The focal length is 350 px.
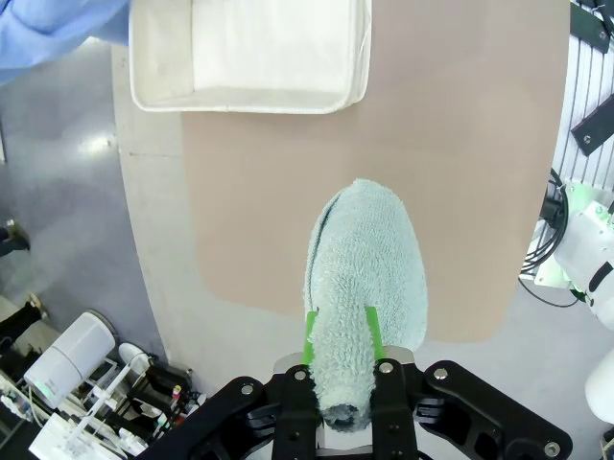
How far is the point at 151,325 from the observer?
232.6cm

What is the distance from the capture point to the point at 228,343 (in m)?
2.12

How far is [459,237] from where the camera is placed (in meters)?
0.51

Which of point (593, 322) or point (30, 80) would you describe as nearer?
point (593, 322)

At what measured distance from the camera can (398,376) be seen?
3.97 inches

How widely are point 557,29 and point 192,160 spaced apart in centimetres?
61.8

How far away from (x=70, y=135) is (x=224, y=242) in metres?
1.84

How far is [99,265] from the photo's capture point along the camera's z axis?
2.22 metres

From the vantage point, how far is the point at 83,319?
7.994 feet

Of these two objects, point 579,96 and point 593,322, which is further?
point 593,322

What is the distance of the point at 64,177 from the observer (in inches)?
76.56

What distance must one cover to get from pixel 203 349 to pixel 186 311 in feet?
1.09

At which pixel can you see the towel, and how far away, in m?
(369,260), 0.171 m

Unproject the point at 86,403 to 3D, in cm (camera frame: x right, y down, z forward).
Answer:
(-183.3, 143.6, 226.5)

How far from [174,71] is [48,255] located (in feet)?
9.44

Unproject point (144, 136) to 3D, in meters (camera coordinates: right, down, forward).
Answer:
(-0.818, -0.494, 1.598)

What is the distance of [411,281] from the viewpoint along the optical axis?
19.2 centimetres

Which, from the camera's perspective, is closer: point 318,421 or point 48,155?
point 318,421
